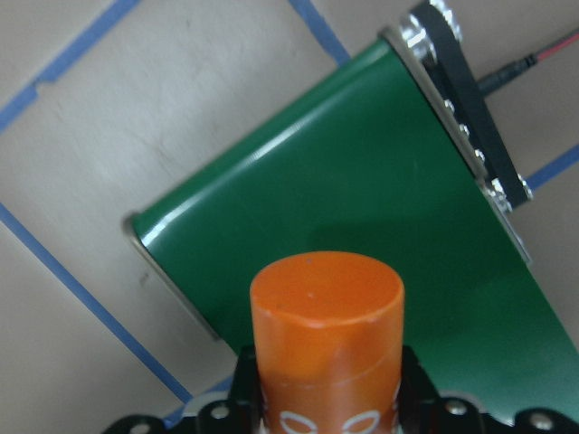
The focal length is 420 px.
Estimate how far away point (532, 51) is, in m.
0.24
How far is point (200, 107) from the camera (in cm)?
26.0
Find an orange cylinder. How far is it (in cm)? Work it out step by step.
Location: (328, 307)
Endpoints: (255, 342), (401, 342)
Size in pixels = 401 - 255 = 146 px
Physical size ≈ 4.5 cm
Distance from the camera = focal length * physical size / size in pixels = 420 * 4.5 / 146 = 12.9 cm
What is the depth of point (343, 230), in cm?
20.2
